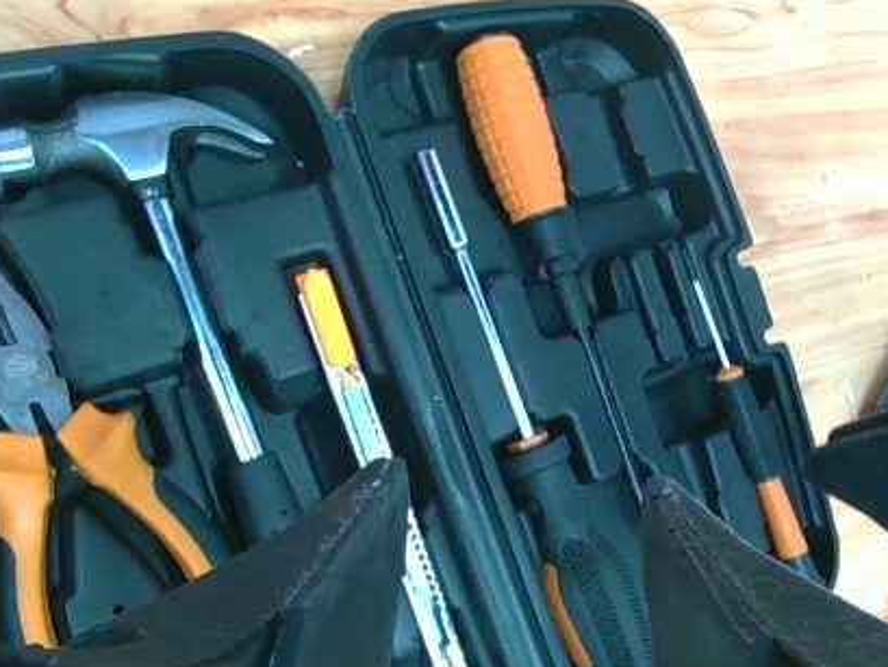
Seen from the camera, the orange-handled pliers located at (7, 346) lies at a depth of 0.21 metres.
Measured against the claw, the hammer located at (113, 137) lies left.
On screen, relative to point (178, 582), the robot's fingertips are higher.
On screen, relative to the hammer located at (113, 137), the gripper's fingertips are lower.
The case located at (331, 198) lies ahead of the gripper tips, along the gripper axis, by 0.12 metres.
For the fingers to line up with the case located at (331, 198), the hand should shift 0.06 metres left.
